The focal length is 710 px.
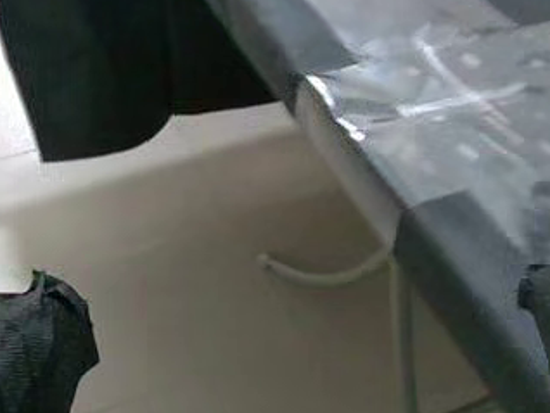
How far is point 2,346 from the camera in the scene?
0.078m

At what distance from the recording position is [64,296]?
96 millimetres

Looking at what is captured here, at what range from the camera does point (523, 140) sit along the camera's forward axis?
7.70 inches

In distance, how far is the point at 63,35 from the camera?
0.789 meters

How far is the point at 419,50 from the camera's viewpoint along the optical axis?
0.758 feet

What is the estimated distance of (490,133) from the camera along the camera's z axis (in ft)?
0.656

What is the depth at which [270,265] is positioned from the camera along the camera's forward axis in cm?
102.8

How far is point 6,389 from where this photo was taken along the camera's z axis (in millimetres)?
74
